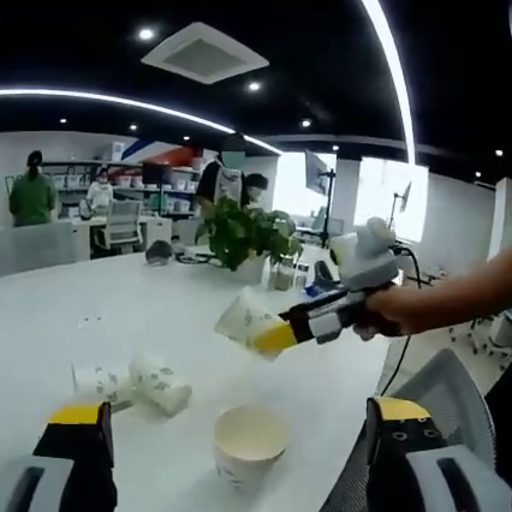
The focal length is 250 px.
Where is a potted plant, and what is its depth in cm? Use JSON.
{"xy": [244, 236], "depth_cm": 82.7}
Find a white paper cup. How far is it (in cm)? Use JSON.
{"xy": [249, 434], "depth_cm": 20.8}
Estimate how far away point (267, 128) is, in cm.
481.0
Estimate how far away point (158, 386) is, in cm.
31.7
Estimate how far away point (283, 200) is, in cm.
595.6
